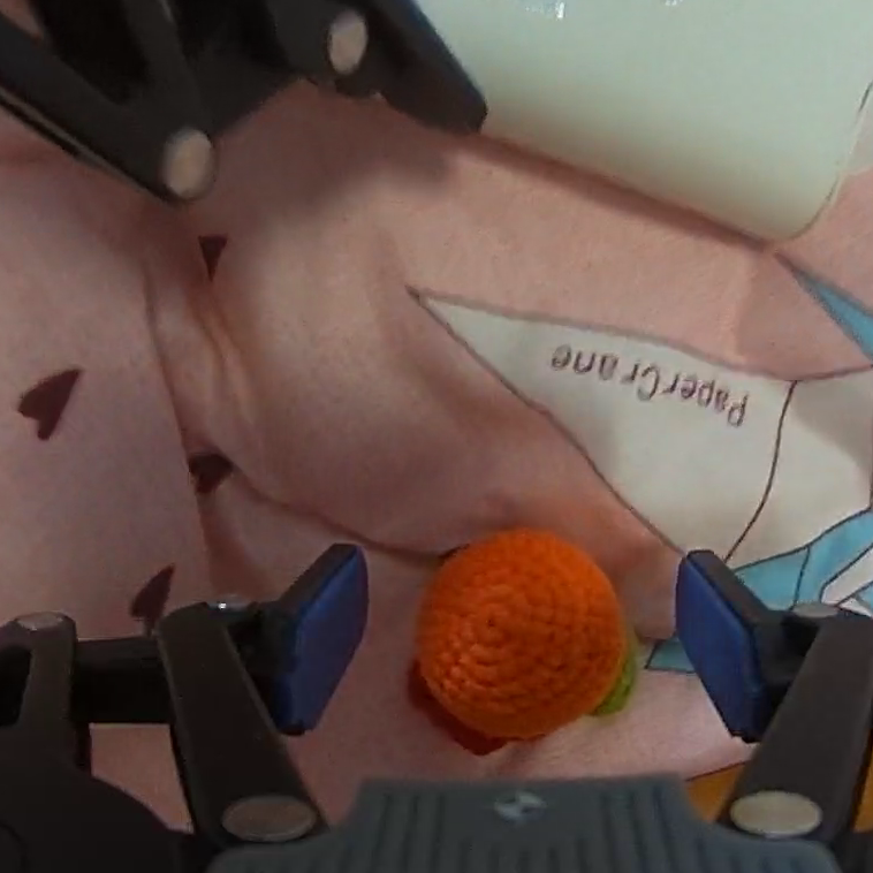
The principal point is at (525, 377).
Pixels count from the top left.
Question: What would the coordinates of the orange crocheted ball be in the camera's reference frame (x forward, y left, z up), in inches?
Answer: (6.3, 0.0, -2.0)

